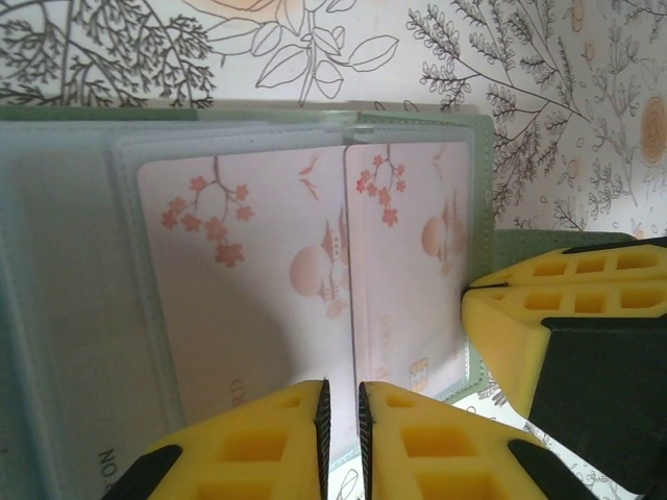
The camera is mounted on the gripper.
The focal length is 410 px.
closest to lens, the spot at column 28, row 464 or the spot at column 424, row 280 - The spot at column 28, row 464
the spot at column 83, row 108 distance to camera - 8.0 centimeters
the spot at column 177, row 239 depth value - 8.9 centimeters
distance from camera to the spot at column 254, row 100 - 10.0 centimeters
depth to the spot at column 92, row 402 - 8.4 centimeters
